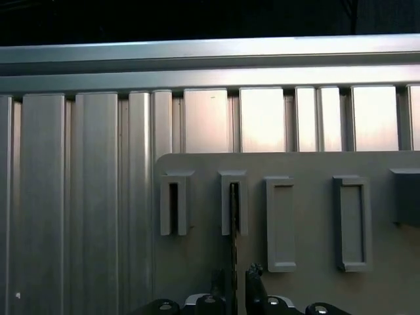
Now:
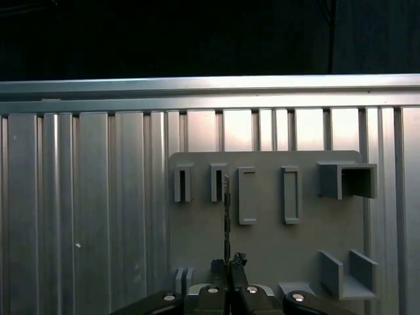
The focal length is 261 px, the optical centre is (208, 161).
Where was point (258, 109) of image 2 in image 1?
[293, 87]
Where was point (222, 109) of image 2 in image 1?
[238, 88]
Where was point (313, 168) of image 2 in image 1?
[384, 179]
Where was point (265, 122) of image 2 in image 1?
[305, 107]
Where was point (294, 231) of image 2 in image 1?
[357, 283]
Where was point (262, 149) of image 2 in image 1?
[300, 149]
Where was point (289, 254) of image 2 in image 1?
out of view
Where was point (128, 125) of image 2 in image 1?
[95, 113]
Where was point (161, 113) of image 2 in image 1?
[145, 95]
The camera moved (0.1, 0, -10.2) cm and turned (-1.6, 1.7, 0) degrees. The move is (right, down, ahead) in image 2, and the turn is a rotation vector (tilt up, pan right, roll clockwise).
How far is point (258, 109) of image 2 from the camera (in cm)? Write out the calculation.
Match in image 1: (293, 87)
Lens distortion: small
Corrected for the turn = (293, 87) rotated by (1.6, -1.7, 0) degrees = (285, 80)
Parallax in y = 80 - 109 = -29 px
Pixels from centre = 80 - 161 = -81 px
Depth = (focal length × move down - pixels from centre × move ahead) / parallax = (261 × 0 - (-81) × (-10.2)) / (-29) = (0 - 826.2) / (-29) = -826.2 / (-29) = 28.5 cm
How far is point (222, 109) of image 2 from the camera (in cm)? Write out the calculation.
Match in image 1: (238, 88)
Lens distortion: small
Corrected for the turn = (238, 88) rotated by (1.6, -1.7, 0) degrees = (230, 80)
Parallax in y = 80 - 109 = -29 px
Pixels from centre = 80 - 161 = -81 px
Depth = (focal length × move down - pixels from centre × move ahead) / parallax = (261 × 0 - (-81) × (-10.2)) / (-29) = (0 - 826.2) / (-29) = -826.2 / (-29) = 28.5 cm
